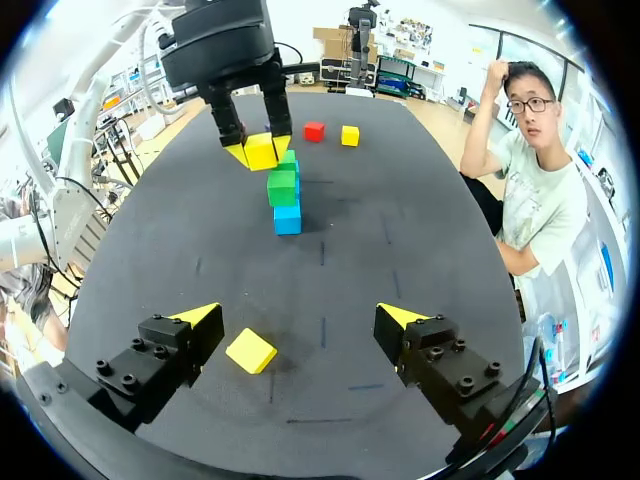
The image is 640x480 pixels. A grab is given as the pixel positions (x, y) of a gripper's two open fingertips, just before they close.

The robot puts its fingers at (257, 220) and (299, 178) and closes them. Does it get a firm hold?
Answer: Yes

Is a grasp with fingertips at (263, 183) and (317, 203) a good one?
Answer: Yes

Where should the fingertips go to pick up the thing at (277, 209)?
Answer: [[262, 204], [309, 202]]

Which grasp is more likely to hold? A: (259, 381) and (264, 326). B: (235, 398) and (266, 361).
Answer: A

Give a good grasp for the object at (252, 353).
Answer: [[234, 335], [279, 371]]

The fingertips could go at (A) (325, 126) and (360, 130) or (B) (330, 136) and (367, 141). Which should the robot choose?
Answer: B

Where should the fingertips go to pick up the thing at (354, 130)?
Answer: [[336, 137], [362, 140]]

